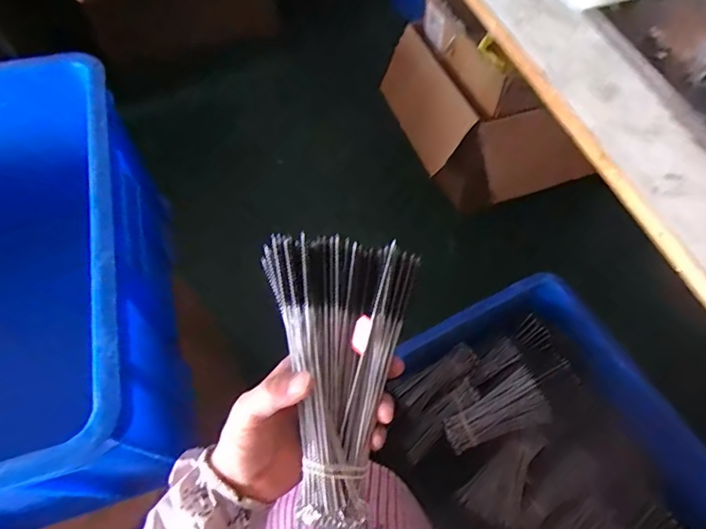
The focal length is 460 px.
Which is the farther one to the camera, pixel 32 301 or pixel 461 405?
pixel 32 301

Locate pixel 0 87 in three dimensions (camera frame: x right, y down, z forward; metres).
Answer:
(-0.361, -0.183, 0.484)

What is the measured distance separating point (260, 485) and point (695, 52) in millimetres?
427

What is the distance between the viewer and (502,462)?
0.643 m

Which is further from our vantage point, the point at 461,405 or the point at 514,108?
the point at 514,108

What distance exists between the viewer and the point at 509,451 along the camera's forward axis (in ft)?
2.126

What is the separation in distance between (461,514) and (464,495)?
0.97 inches

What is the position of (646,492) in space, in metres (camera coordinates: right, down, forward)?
(0.378, 0.292, 0.586)

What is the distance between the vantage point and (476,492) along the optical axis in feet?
2.059

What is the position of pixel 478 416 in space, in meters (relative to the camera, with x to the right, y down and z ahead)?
(0.179, 0.214, 0.653)

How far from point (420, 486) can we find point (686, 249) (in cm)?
51.3

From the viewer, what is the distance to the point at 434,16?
91.0 centimetres

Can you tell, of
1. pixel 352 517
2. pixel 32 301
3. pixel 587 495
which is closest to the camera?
pixel 352 517

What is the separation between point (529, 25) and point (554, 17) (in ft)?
0.074

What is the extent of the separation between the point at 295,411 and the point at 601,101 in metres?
0.310

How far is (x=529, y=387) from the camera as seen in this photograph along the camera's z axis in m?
0.647

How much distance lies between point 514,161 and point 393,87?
32.8 centimetres

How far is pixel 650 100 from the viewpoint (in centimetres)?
31.0

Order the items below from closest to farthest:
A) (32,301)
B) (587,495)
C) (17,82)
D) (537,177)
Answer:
(17,82) < (587,495) < (32,301) < (537,177)

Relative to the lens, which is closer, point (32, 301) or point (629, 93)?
point (629, 93)

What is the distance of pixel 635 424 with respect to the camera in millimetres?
624

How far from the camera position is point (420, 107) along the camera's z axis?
93.4 cm

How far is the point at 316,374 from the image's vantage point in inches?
13.26
